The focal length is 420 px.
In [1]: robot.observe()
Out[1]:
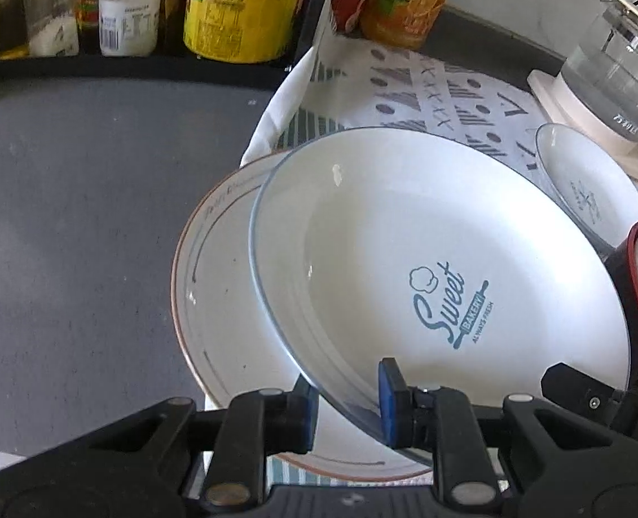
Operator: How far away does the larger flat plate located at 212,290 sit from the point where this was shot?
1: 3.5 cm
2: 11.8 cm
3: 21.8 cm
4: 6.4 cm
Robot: 3
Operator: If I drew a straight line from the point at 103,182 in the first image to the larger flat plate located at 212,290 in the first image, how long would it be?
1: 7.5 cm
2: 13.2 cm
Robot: 2
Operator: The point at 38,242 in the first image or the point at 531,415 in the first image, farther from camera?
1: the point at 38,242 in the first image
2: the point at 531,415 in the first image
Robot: 1
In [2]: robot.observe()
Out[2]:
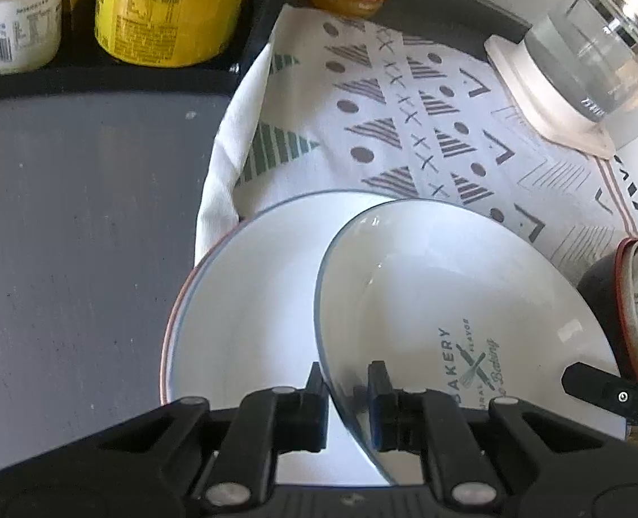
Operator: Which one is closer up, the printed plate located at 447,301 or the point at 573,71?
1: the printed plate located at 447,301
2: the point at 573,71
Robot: 1
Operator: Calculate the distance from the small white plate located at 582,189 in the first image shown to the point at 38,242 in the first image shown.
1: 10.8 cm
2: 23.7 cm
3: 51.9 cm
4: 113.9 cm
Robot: 3
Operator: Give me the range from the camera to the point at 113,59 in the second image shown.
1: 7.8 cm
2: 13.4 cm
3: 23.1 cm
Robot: 3
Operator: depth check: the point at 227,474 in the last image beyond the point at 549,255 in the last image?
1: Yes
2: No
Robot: 2
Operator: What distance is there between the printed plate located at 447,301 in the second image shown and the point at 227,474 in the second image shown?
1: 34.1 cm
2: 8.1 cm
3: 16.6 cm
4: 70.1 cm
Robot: 3
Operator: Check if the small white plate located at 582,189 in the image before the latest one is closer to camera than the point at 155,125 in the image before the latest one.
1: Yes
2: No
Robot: 2
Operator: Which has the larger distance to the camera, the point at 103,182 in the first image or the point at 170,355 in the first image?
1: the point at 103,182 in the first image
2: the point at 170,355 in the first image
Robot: 1
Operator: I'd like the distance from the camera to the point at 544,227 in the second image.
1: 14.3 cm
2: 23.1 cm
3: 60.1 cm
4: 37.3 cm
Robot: 4
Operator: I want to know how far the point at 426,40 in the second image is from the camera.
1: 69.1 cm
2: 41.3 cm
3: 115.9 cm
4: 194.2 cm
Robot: 2
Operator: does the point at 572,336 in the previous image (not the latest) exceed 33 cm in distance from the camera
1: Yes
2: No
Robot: 2
